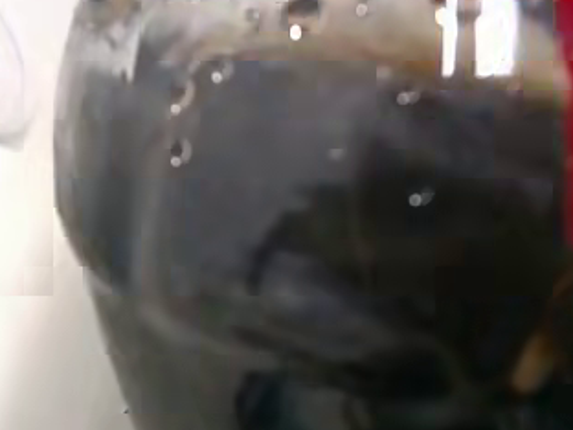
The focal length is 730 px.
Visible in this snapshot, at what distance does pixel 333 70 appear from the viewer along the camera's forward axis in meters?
0.103

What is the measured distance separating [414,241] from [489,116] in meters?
0.025

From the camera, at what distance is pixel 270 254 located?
9.0cm

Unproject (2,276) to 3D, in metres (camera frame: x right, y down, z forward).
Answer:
(-0.083, 0.018, 0.214)

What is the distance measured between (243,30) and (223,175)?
2.1 cm

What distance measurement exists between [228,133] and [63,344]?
0.379ft

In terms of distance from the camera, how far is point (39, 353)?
0.627ft

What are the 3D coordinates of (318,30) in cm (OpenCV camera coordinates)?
(0.5, -2.7, 10.7)

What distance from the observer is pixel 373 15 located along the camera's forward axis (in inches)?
4.57

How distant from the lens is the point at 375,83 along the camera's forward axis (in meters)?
0.102

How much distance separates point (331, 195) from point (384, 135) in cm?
1.1

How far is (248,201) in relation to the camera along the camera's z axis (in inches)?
4.06

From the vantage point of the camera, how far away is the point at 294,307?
91 mm

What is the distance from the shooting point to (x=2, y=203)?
0.242m

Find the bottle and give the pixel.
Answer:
(412,283)
